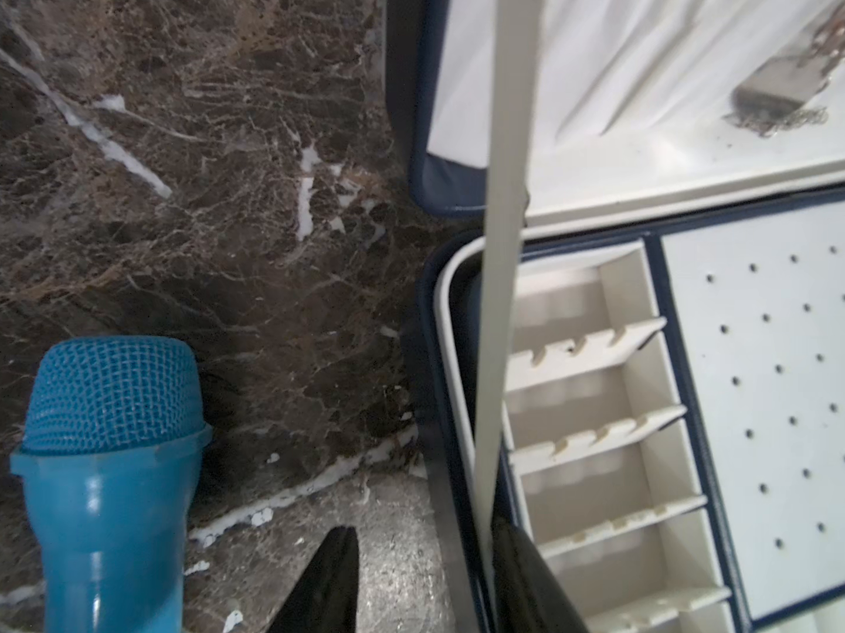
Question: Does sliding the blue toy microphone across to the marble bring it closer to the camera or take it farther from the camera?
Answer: farther

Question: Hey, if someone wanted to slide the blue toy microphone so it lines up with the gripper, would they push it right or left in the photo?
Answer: right

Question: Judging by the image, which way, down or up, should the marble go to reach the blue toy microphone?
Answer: down

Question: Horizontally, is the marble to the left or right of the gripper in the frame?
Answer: left

